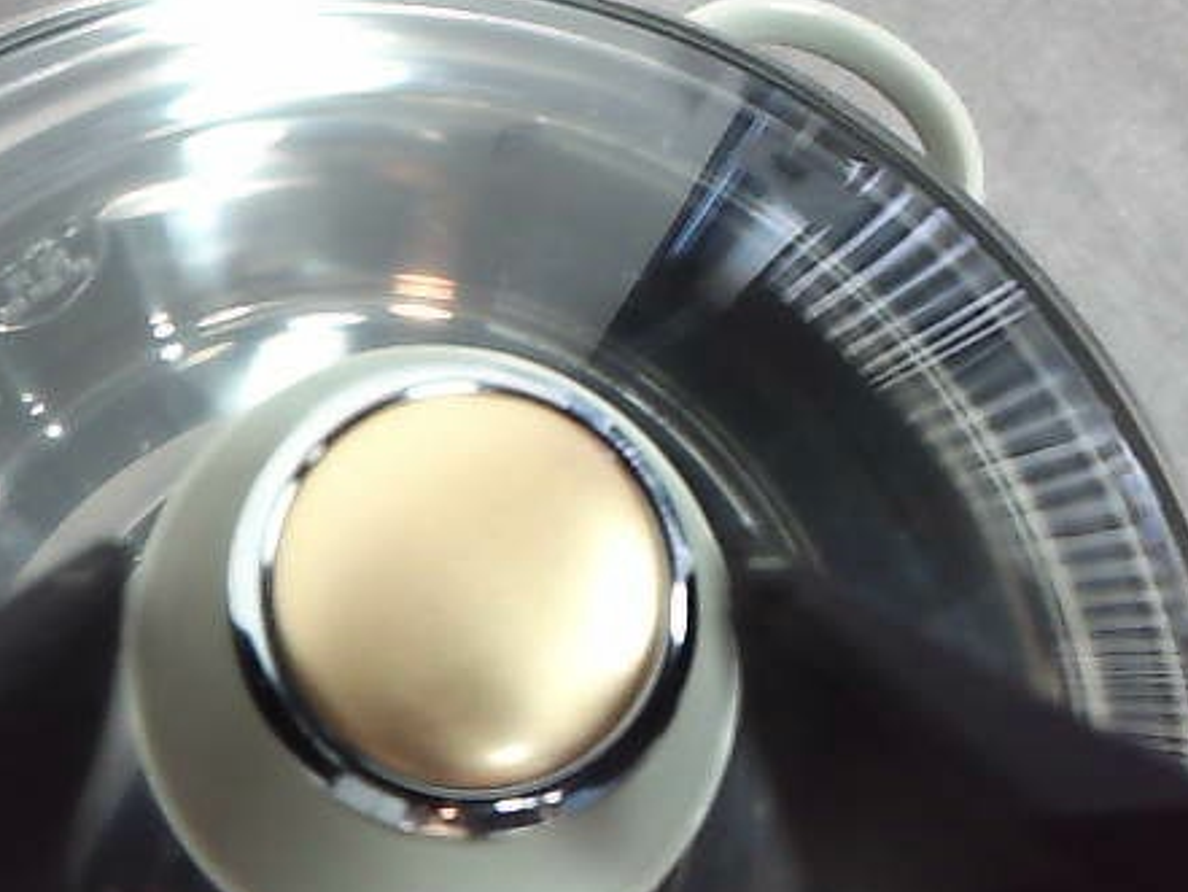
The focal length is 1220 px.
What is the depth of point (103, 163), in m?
0.214
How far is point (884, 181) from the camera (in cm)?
21.4
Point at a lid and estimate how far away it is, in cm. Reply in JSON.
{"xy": [6, 311], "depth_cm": 21.2}
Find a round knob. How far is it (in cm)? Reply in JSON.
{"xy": [472, 578], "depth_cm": 12.0}
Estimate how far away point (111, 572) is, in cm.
12.0
